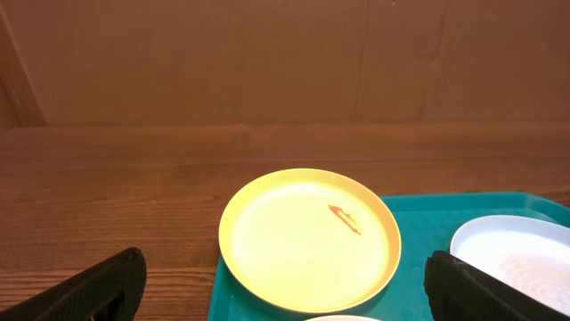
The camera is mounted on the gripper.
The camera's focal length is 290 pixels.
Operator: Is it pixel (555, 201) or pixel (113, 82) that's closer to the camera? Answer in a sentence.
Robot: It looks like pixel (555, 201) is nearer.
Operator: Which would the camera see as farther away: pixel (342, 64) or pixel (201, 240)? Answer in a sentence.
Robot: Pixel (342, 64) is the farther one.
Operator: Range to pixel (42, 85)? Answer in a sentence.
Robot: The camera is 0.566 m from pixel (42, 85).
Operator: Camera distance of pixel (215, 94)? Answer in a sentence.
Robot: Pixel (215, 94) sits about 0.586 m away.
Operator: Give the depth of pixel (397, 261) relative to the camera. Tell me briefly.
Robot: Depth: 0.268 m.
